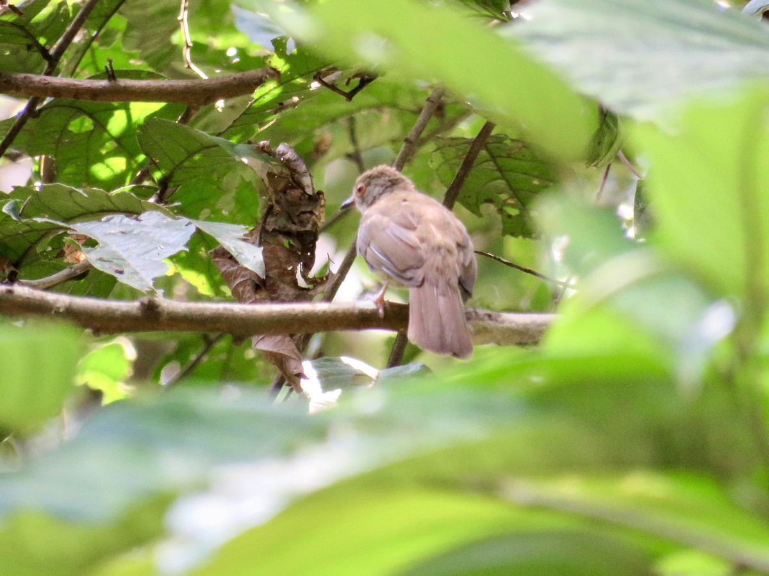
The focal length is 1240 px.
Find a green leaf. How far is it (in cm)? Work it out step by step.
Pixel: (498, 177)
Opposite edges: (435, 148), (537, 197)
Apparent size = √((537 − 435)² + (197 − 148)²) = 113 px
Physical size ≈ 9.5 cm
Distance = focal length × physical size / apparent size = 1240 × 9.5 / 113 = 104.2 cm
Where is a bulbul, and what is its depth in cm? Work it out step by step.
Pixel: (418, 256)
Opposite edges: (374, 169), (466, 356)
Apparent size = √((466 − 374)² + (356 − 169)²) = 208 px
Physical size ≈ 17.3 cm
Distance = focal length × physical size / apparent size = 1240 × 17.3 / 208 = 103.1 cm
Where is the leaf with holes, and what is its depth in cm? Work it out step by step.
Pixel: (193, 152)
Opposite edges: (140, 143), (280, 166)
Apparent size = √((280 − 140)² + (166 − 143)²) = 142 px
Physical size ≈ 10.1 cm
Distance = focal length × physical size / apparent size = 1240 × 10.1 / 142 = 88.2 cm
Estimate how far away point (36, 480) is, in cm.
42.6
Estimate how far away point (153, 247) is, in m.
0.730
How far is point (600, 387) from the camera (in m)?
0.441
